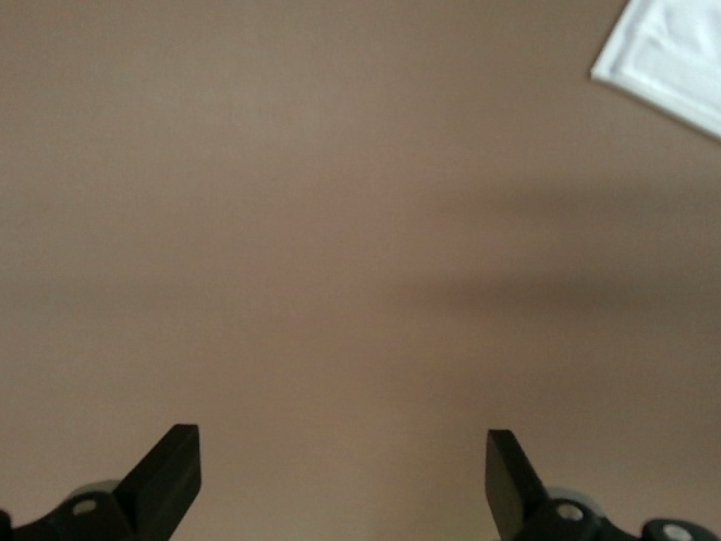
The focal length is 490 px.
From the camera's point of view, is the spot at column 617, row 250 more than 64 centimeters away?
No
How far into the scene is the spot at column 658, row 222, counting from the camera? (Unit: centimetres) Reply in plain English.
Its depth is about 48.9 centimeters.
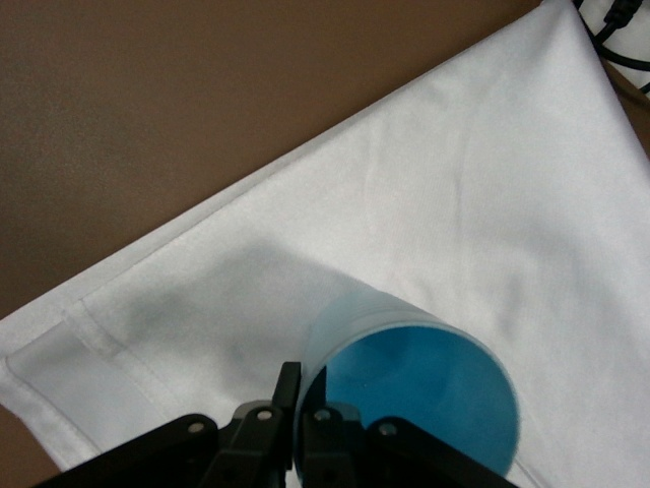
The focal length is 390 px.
From the camera's point of view, is the spot at column 18, row 373 more than 14 centimeters away?
Yes
How far into the scene is the spot at column 134, row 48, counting from the camera? (Unit: centimetres) Reply in plain English.
Its depth is about 20.0 centimeters.
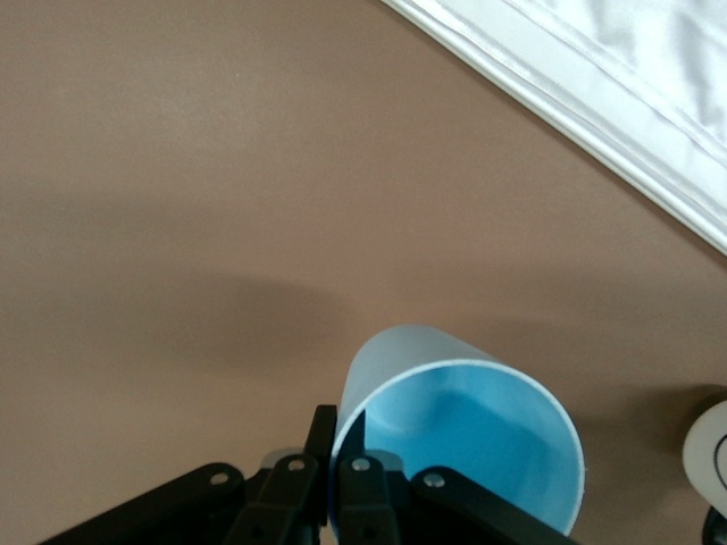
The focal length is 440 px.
From the camera's point of view, is the spot at column 661, row 422 more than 50 centimeters away?
No
How far into the scene is the spot at column 322, row 286, counting from the camera? (Unit: centimetres) Reply in plain English.
Its depth is about 32.3 centimeters.
